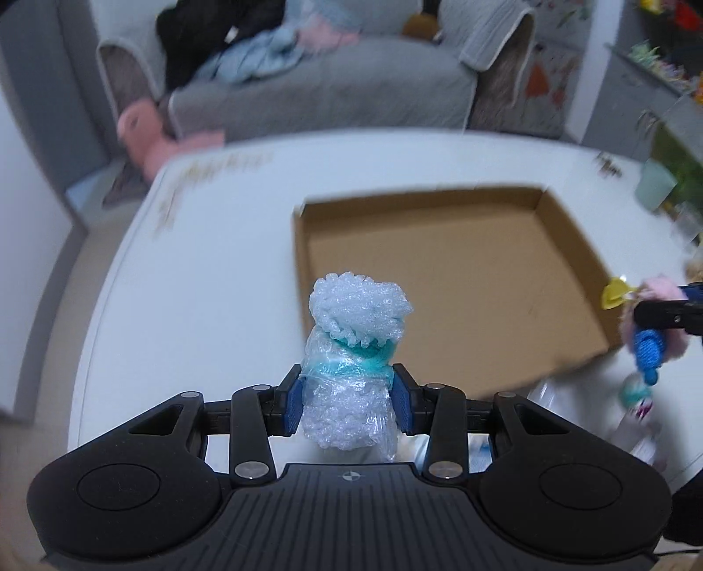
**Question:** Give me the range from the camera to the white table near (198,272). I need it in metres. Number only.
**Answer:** 0.335

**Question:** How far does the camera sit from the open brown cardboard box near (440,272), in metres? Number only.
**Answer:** 0.326

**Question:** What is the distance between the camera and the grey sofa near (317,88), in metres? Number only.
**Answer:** 0.817

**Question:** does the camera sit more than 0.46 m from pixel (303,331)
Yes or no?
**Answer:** No.

